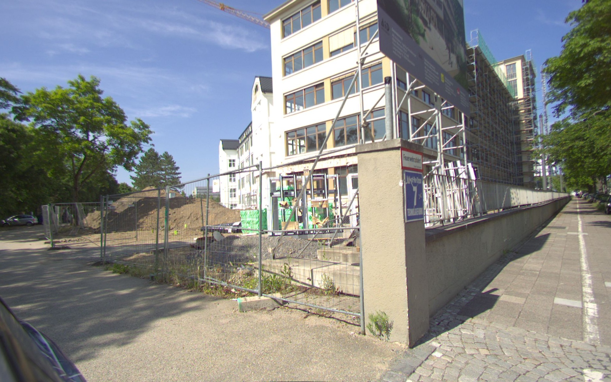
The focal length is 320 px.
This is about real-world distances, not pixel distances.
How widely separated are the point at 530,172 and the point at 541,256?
73150 millimetres

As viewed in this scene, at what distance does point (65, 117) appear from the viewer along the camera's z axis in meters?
27.2

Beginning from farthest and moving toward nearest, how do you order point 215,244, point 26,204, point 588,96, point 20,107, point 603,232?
point 26,204
point 20,107
point 588,96
point 603,232
point 215,244

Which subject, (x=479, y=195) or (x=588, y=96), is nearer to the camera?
(x=479, y=195)

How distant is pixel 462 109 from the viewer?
7431mm

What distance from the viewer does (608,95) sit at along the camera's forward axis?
1269 cm

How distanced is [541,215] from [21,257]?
2184 cm

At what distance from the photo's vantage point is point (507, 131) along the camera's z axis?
62230 millimetres

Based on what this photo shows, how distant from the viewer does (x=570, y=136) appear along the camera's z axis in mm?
19367

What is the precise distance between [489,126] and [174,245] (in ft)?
163

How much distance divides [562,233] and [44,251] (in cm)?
2093

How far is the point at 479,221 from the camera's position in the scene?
5328mm

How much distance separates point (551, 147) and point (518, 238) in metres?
17.7

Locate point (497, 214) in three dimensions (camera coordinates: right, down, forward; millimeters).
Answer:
(4177, 506, 6727)

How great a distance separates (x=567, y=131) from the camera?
808 inches

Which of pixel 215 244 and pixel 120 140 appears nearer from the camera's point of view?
pixel 215 244

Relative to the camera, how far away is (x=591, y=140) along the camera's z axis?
18940 millimetres

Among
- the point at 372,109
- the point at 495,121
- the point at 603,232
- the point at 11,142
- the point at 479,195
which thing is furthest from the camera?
the point at 495,121

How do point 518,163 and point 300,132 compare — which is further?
point 518,163

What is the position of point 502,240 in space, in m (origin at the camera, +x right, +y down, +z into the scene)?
(4.51, 1.09, 7.08)

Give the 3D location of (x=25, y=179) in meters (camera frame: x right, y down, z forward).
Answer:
(-27.31, -0.97, 31.47)

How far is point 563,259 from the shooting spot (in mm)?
6741

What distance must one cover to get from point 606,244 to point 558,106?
676 inches
